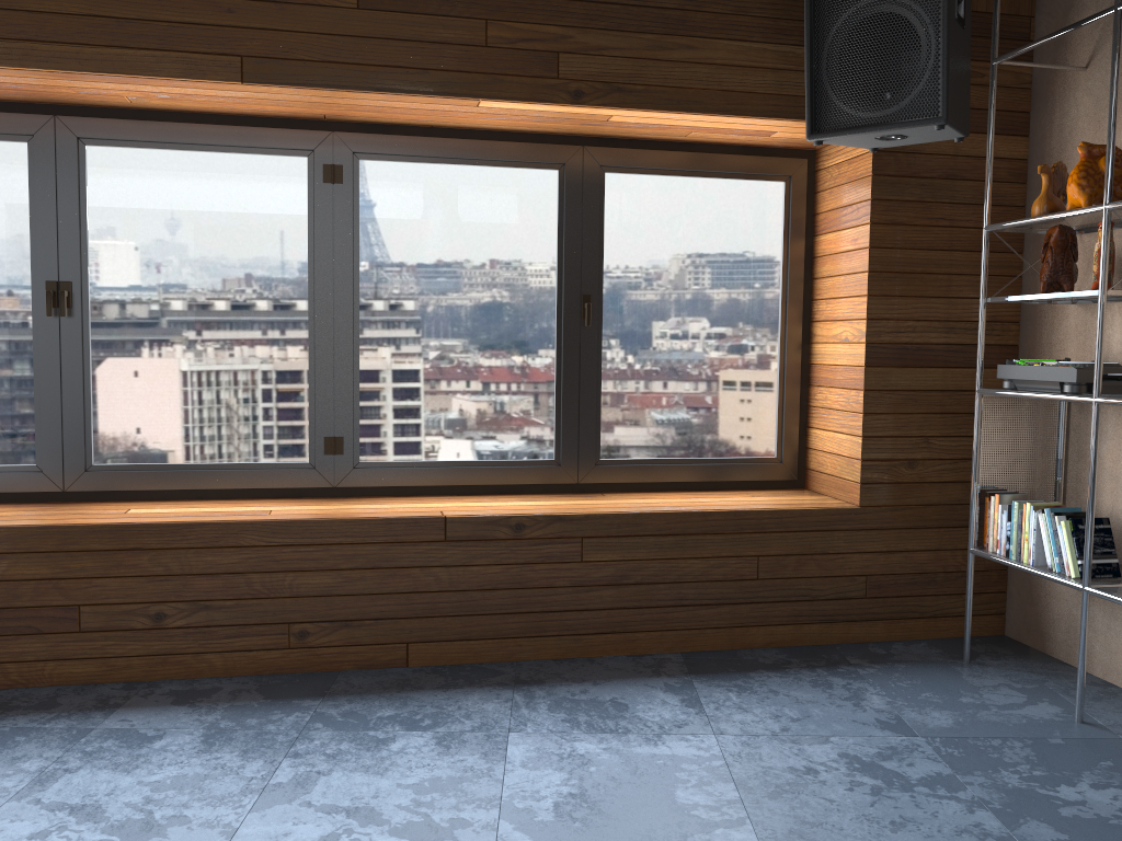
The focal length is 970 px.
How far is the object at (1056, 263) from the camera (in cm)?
327.0
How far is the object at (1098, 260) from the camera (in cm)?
307.4
